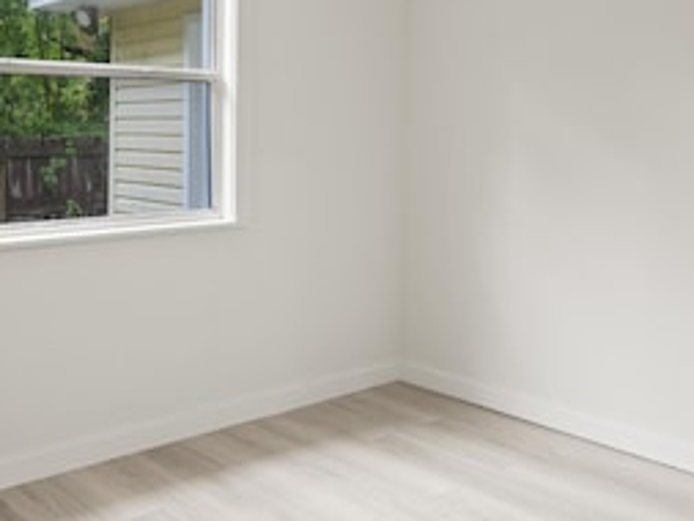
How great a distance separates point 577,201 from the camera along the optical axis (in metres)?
3.62

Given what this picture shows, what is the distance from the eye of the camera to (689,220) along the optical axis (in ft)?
10.8

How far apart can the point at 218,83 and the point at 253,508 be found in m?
1.79

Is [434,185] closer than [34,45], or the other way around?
[34,45]

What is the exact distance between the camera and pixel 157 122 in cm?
346

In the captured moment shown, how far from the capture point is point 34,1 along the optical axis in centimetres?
296

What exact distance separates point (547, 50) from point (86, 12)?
200cm

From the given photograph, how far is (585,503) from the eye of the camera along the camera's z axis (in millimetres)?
3044

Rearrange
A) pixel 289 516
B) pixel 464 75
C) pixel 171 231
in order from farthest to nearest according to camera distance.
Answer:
1. pixel 464 75
2. pixel 171 231
3. pixel 289 516

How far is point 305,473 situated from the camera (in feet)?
10.5

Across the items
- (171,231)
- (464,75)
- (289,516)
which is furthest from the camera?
(464,75)

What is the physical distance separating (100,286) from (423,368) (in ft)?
6.08

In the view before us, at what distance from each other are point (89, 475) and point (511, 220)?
84.3 inches

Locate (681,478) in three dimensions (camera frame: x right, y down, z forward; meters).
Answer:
(1.25, 0.81, 3.31)

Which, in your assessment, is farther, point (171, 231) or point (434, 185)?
point (434, 185)

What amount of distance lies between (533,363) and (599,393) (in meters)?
0.33

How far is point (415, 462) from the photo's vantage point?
335 cm

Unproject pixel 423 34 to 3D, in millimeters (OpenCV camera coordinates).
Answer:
(383, -1174, 4161)

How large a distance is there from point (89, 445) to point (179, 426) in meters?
0.42

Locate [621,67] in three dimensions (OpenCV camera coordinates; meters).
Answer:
(1.12, -0.81, 3.42)

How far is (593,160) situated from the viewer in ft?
11.6

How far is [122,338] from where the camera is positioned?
3.25 metres

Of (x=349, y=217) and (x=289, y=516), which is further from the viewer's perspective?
(x=349, y=217)
